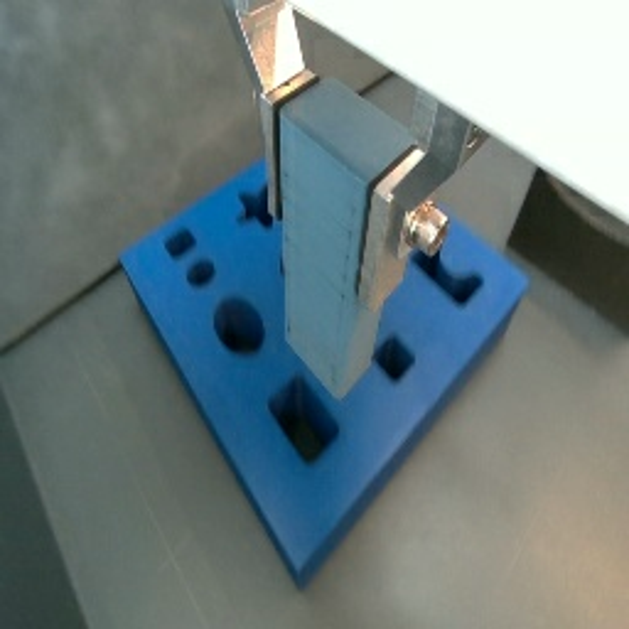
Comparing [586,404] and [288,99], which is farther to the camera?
[586,404]

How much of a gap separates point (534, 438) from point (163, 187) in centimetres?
36.3

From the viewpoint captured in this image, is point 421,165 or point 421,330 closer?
point 421,165

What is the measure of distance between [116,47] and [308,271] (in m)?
0.317

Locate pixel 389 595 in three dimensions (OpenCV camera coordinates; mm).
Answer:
(50, 127, 232)

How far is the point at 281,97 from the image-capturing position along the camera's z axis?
127 millimetres

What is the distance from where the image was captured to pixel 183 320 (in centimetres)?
27.3

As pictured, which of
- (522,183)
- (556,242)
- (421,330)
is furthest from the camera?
(522,183)

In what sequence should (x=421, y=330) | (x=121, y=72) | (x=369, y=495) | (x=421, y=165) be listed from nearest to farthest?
1. (x=421, y=165)
2. (x=369, y=495)
3. (x=421, y=330)
4. (x=121, y=72)

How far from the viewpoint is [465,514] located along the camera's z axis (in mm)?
254

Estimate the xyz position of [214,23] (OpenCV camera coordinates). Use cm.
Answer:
(-9.6, -22.9, 39.7)

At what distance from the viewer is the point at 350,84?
493 millimetres

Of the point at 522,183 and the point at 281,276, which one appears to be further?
the point at 522,183

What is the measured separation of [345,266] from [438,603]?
18.3 centimetres

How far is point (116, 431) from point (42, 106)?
0.220 meters

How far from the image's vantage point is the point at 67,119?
336mm

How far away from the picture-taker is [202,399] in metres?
0.244

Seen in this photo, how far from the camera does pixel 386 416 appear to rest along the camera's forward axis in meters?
0.237

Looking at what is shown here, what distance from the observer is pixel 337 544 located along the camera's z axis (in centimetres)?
23.9

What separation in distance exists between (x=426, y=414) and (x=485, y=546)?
7.6 centimetres

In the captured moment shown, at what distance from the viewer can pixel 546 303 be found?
1.109 ft

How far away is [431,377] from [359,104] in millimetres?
160

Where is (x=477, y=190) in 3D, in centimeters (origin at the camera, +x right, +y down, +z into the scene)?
(18.4, -10.3, 41.2)
